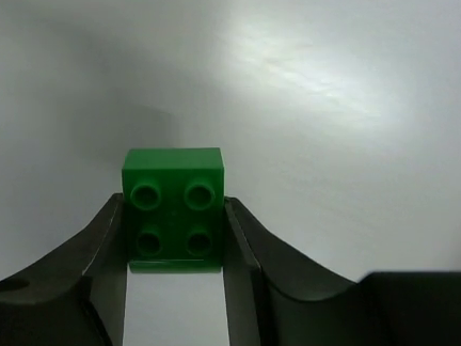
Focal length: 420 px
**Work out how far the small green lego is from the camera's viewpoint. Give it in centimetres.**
13.1 cm, roughly.

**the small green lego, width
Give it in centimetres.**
I'd put it at 3.0 cm.

